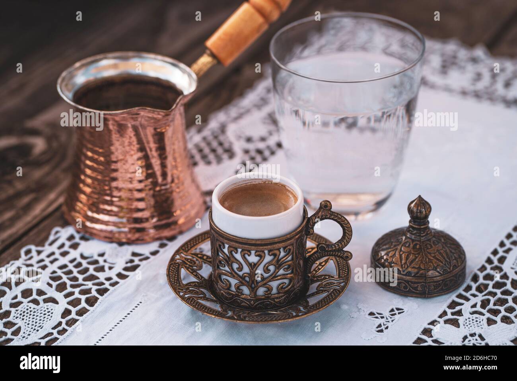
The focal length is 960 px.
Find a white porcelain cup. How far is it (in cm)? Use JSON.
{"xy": [256, 222], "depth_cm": 51.1}
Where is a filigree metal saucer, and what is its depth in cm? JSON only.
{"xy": [206, 302], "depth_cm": 54.6}
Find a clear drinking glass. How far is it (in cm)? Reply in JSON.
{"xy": [346, 104], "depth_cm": 61.1}
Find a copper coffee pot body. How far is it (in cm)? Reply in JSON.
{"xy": [132, 158], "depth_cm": 59.1}
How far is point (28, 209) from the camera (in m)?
0.65
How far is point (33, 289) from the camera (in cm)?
56.9
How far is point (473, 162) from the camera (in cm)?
68.6
